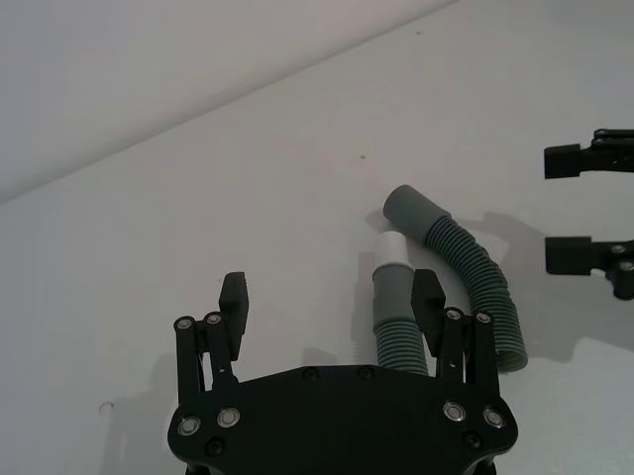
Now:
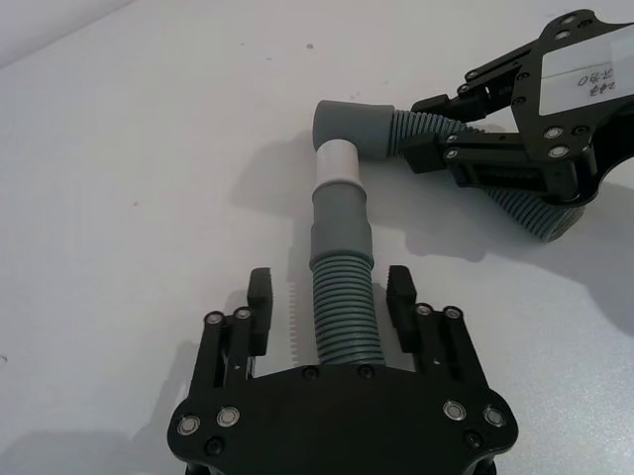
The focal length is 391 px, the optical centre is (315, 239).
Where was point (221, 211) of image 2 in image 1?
[290, 294]
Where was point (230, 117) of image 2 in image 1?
[296, 213]
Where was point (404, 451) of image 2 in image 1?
on the gripper
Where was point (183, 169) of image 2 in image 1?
[259, 255]
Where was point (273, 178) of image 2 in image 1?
[334, 269]
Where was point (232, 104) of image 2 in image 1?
[298, 202]
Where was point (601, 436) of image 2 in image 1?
out of view
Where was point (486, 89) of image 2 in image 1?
moved
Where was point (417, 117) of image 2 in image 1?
[458, 231]
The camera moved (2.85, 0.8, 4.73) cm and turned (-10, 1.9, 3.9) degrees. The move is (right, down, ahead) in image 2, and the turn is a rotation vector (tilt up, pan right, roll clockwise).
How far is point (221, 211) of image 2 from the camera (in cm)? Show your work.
Match in image 1: (290, 294)
Lens distortion: small
With the camera's turn undone = (290, 294) rotated by (10, -1.9, -3.9) degrees = (279, 227)
Shift in x = 279 − 221 = 58 px
Pixels from centre = 279 − 315 = -36 px
Depth = (focal length × move right − pixels from centre × move ahead) ÷ shift = (391 × 2.85 − (-36) × 4.73) ÷ 58 = (1114.35 − (-170.28)) ÷ 58 = 1284.63 ÷ 58 = 22.1 cm
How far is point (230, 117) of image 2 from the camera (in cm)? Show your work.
Match in image 1: (296, 213)
Lens distortion: small
With the camera's turn undone = (296, 213) rotated by (10, -1.9, -3.9) degrees = (278, 145)
Shift in x = 278 − 230 = 48 px
Pixels from centre = 278 − 315 = -37 px
Depth = (focal length × move right − pixels from centre × move ahead) ÷ shift = (391 × 2.85 − (-37) × 4.73) ÷ 48 = (1114.35 − (-175.01)) ÷ 48 = 1289.36 ÷ 48 = 26.9 cm
